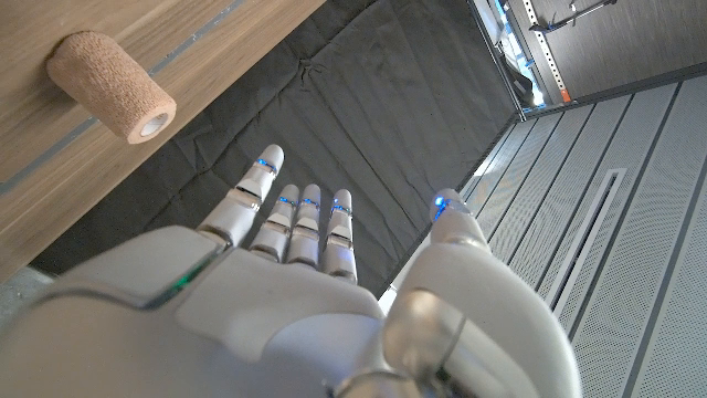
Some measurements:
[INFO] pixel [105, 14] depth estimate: 21.9 cm
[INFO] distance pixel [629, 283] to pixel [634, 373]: 35.7 cm
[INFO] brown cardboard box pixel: no brown cardboard box visible
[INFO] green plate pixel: not in view
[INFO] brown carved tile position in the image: not in view
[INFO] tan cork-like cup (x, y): [111, 85]
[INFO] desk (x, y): [66, 177]
